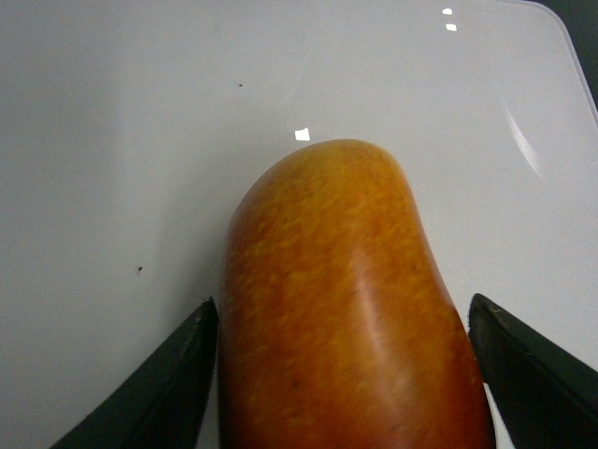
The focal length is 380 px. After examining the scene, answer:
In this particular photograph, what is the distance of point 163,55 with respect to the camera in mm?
141

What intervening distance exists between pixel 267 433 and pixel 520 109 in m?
0.182

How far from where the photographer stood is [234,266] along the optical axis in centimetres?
8.0

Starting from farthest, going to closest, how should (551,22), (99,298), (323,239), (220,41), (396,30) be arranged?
(551,22), (396,30), (220,41), (99,298), (323,239)

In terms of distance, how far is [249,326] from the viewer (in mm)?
73

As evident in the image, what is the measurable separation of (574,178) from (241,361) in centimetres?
17.7

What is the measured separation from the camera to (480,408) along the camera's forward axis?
0.248ft

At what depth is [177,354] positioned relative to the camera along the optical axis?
7.5cm

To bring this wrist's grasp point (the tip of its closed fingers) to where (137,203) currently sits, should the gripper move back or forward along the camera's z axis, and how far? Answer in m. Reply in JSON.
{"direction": "forward", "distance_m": 0.023}

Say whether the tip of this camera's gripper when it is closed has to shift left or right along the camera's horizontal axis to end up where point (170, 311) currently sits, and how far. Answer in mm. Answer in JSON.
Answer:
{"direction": "left", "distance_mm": 51}

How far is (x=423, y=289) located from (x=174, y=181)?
0.092 meters

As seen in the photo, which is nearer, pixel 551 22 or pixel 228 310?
pixel 228 310

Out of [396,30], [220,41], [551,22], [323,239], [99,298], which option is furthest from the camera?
[551,22]

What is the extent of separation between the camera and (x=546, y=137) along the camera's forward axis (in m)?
0.177

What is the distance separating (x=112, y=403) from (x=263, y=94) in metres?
0.118

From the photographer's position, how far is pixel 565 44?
0.196 metres

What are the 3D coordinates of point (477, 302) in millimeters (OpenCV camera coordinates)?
(43, 17, 94)

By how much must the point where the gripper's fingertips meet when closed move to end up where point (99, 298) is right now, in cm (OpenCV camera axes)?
(-7.2, -0.3, 1.3)

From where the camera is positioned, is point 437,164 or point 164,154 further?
point 437,164

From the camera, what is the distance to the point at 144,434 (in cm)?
6.3

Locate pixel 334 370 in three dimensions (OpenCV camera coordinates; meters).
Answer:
(0.005, 0.024, 0.064)

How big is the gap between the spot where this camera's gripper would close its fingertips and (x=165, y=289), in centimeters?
5.6

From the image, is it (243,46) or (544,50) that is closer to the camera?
(243,46)

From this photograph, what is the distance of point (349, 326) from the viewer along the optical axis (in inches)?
2.60

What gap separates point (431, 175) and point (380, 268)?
9.5 centimetres

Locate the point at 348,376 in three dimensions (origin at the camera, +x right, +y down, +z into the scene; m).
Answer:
(0.007, 0.024, 0.064)

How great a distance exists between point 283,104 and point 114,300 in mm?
93
